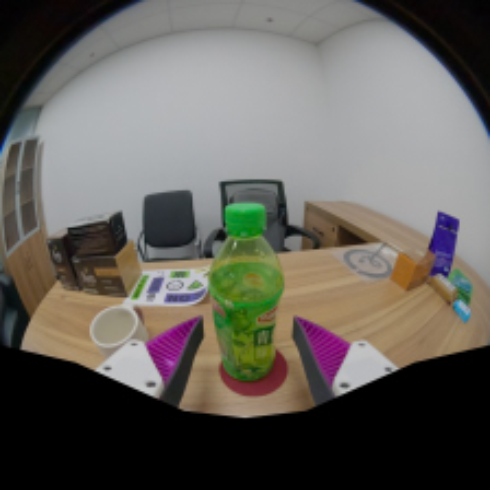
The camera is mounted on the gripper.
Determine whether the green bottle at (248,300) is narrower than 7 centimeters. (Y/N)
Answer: Y.
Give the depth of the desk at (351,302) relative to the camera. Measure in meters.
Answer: It's 0.315 meters away.
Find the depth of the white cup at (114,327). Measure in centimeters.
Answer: Maybe 20.1 centimeters.
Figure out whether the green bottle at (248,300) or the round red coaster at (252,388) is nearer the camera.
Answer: I'd say the green bottle.
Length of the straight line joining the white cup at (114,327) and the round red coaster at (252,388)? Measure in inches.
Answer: Roughly 8.0 inches.
